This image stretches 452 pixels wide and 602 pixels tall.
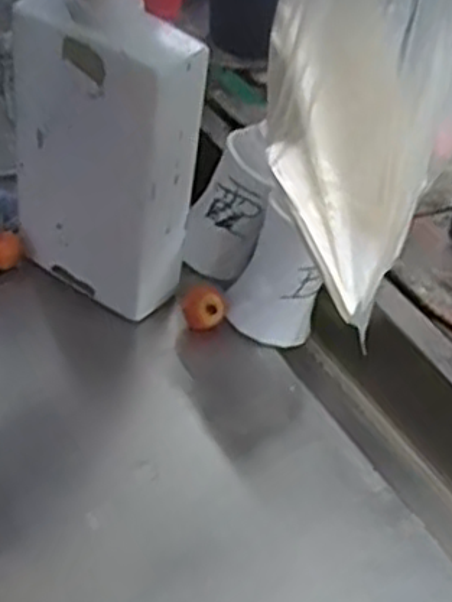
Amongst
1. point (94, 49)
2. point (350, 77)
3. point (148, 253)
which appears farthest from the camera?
point (148, 253)

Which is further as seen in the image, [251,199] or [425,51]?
[251,199]

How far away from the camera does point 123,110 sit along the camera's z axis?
0.479 metres

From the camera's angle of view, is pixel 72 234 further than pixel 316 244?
Yes

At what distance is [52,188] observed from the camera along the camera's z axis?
0.539 meters

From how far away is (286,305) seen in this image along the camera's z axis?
55.1 cm

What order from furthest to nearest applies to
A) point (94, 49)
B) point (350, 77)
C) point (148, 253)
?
point (148, 253)
point (94, 49)
point (350, 77)

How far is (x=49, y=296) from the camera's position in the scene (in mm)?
574

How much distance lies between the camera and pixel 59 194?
0.538m

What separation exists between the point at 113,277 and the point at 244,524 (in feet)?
0.870

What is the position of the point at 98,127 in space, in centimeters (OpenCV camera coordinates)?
(-7.1, -9.5, 49.1)

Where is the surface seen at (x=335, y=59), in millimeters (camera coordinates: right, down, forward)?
(38, -84, 320)

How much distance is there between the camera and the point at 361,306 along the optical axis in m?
0.361

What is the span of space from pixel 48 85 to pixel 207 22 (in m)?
0.375

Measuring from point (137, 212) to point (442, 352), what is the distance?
0.635 ft

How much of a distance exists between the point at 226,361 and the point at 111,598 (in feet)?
0.914

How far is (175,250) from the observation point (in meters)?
0.546

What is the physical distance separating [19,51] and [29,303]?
16.1 cm

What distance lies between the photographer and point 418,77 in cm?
34.2

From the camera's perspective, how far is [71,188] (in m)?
0.530

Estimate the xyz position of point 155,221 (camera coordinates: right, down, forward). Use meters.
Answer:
(-0.042, -0.046, 0.518)

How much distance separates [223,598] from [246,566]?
3.3cm

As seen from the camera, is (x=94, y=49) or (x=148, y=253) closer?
(x=94, y=49)
